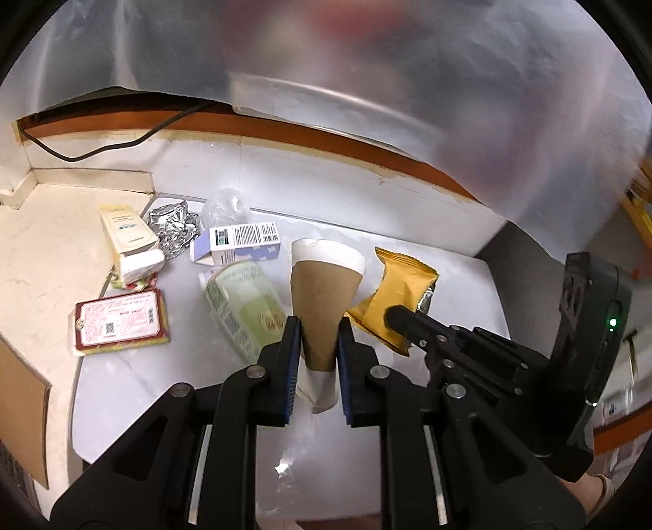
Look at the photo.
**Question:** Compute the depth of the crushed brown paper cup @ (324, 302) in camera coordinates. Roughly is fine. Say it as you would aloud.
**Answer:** Twelve centimetres.

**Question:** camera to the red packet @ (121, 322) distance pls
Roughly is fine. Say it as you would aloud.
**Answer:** Twenty centimetres.

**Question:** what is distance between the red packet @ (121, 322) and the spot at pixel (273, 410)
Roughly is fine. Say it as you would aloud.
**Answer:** Twenty-four centimetres.

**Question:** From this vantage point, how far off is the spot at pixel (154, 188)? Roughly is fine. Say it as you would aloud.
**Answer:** Thirty-three centimetres.

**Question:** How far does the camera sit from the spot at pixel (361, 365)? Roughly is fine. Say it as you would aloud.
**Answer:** Nine centimetres.

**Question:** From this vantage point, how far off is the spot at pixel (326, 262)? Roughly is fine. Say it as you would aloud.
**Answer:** Thirteen centimetres.

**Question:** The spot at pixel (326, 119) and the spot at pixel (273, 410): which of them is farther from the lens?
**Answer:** The spot at pixel (326, 119).

